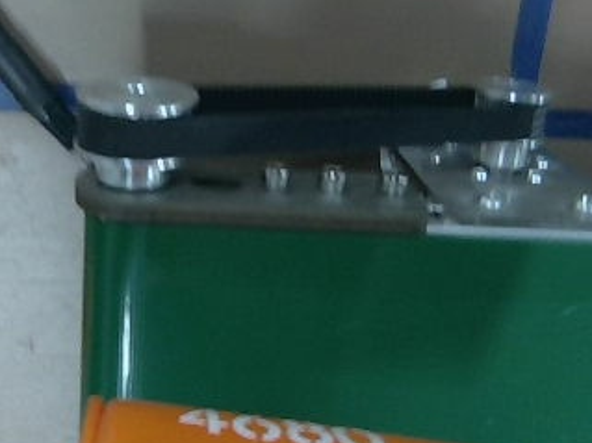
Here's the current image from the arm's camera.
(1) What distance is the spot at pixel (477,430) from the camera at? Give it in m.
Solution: From the viewpoint of this photo, the spot at pixel (477,430) is 0.232 meters away.
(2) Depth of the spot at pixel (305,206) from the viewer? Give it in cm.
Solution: The spot at pixel (305,206) is at a depth of 20.1 centimeters.
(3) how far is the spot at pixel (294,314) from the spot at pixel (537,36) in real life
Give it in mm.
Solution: Going straight from the spot at pixel (537,36) to the spot at pixel (294,314) covers 121 millimeters.
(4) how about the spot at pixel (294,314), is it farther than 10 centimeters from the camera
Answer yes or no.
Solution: Yes
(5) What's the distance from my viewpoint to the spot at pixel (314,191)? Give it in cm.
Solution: The estimated depth of the spot at pixel (314,191) from the camera is 20.5 centimeters.
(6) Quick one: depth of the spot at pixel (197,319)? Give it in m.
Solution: In camera coordinates, the spot at pixel (197,319) has a depth of 0.206 meters.
